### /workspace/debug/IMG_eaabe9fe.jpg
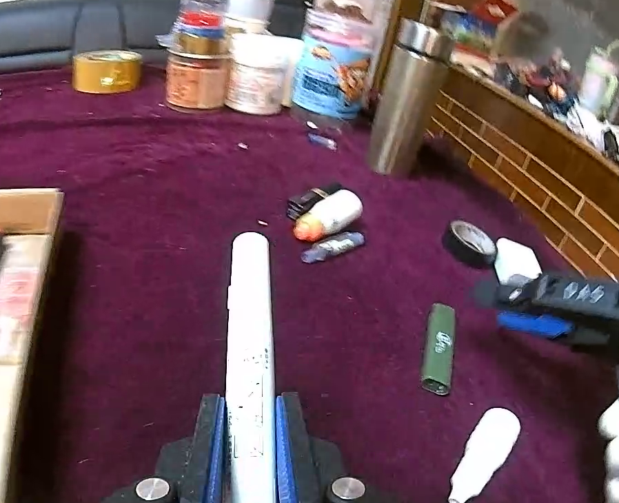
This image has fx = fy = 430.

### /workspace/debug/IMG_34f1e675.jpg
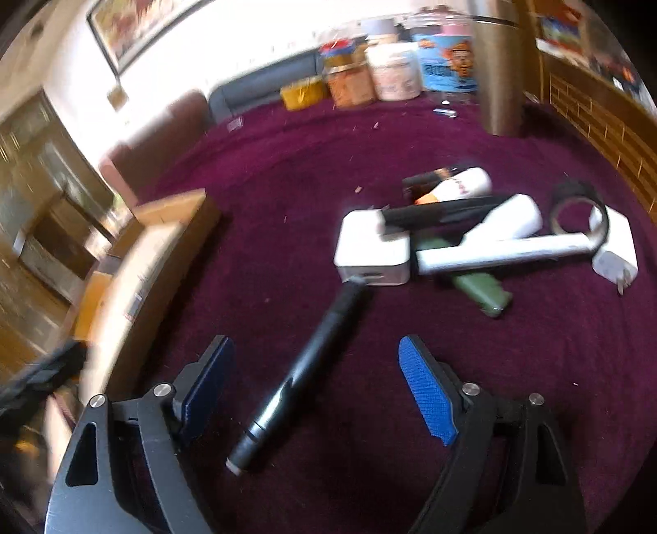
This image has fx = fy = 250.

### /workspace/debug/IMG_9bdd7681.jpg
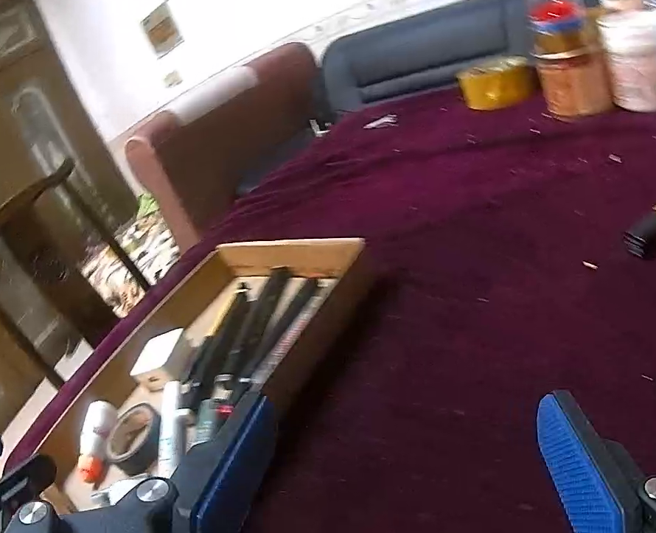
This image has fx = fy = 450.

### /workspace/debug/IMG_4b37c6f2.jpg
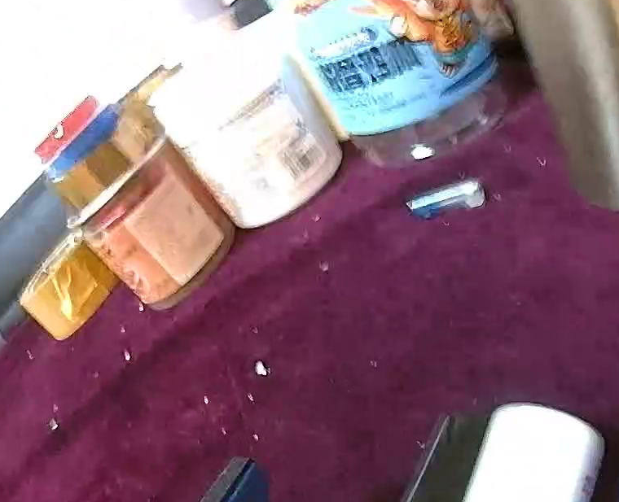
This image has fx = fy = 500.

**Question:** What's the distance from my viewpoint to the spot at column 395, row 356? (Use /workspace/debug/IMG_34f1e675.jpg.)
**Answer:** 13.3cm.

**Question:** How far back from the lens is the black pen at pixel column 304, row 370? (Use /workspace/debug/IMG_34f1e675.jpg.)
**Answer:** 13.5cm from the camera.

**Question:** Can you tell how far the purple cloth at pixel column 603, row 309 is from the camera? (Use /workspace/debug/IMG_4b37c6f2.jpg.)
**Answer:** Estimated at 13.8cm.

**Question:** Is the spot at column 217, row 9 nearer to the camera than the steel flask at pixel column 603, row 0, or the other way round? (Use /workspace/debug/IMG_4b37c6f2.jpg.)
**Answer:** The steel flask at pixel column 603, row 0 is nearer.

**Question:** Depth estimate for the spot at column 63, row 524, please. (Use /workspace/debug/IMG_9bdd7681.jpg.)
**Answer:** It's 7.0cm away.

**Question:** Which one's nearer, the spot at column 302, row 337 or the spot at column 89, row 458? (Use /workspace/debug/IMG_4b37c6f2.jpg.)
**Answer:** It's the spot at column 302, row 337.

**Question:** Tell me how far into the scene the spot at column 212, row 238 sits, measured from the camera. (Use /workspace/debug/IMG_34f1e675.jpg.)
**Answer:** Maybe 26.5cm.

